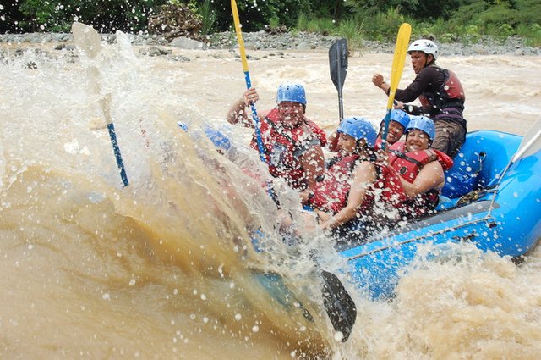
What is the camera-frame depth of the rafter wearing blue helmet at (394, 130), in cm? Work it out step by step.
Edges: (401, 110), (387, 146)
Actual span across the view ≈ 30.9 cm
Apparent span = √((401 - 387)² + (146 - 110)²) = 39 px
Focal length ≈ 490 px
Depth = focal length · actual span / apparent span = 490 · 30.9 / 39 = 388.2 cm
